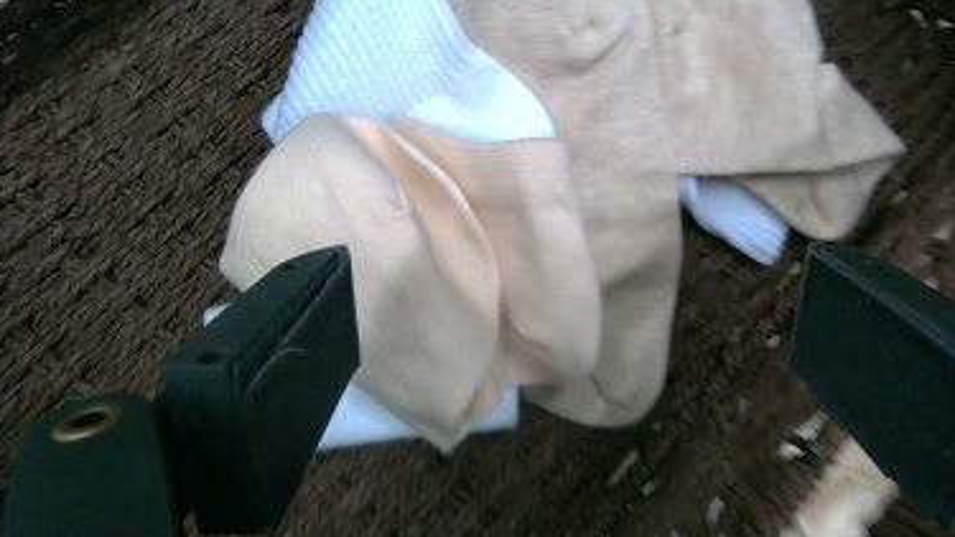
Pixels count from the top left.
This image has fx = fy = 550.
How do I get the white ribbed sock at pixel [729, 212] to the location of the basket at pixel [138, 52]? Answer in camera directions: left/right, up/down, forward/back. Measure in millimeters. left 199 mm; up 51 mm; back 22 mm
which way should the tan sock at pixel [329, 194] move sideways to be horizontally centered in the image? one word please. right
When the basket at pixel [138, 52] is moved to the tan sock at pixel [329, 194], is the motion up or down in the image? down
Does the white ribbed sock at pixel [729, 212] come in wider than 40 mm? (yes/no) no
